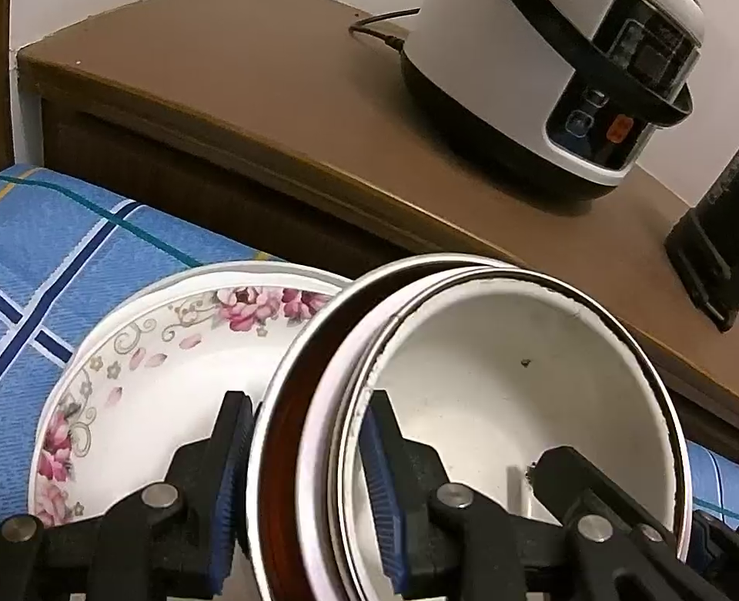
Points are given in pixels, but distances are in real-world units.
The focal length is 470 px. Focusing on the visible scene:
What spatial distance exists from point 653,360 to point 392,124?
0.819 feet

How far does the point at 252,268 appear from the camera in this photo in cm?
20.3

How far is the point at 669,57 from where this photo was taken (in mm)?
237

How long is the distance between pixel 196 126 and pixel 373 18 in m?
0.343

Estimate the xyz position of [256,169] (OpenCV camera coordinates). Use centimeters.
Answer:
(-6.2, -7.4, 25.3)

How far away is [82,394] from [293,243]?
17.3 centimetres

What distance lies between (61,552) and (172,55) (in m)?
0.310

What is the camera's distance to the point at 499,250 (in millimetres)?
264

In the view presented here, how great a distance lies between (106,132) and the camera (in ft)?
0.829

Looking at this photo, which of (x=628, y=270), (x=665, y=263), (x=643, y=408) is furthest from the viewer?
(x=665, y=263)

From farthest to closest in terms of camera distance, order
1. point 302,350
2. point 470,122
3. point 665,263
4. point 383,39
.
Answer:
point 383,39 > point 665,263 > point 470,122 > point 302,350

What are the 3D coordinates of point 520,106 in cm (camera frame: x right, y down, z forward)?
(9.8, -11.9, 26.9)

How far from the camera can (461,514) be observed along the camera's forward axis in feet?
0.249

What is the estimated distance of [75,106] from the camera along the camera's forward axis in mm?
238

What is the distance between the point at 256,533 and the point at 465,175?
0.904ft

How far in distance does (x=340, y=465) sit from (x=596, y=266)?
28.5 cm

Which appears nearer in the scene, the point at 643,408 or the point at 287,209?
the point at 643,408

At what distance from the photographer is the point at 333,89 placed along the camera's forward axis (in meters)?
0.317

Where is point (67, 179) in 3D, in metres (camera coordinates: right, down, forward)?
(-0.173, -0.070, 0.228)

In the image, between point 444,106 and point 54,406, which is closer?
point 54,406

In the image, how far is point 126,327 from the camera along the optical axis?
0.148 m

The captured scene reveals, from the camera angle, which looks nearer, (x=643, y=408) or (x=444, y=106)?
(x=643, y=408)

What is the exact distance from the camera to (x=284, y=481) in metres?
0.080
